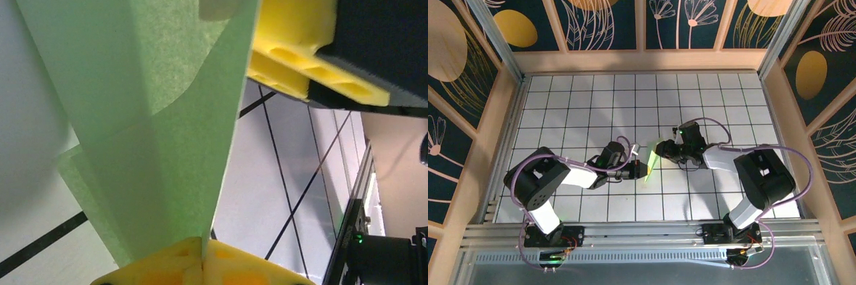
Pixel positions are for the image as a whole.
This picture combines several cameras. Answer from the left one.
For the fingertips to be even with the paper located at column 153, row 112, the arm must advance 2.6 centimeters.
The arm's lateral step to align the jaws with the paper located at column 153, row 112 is 1.6 centimeters left.
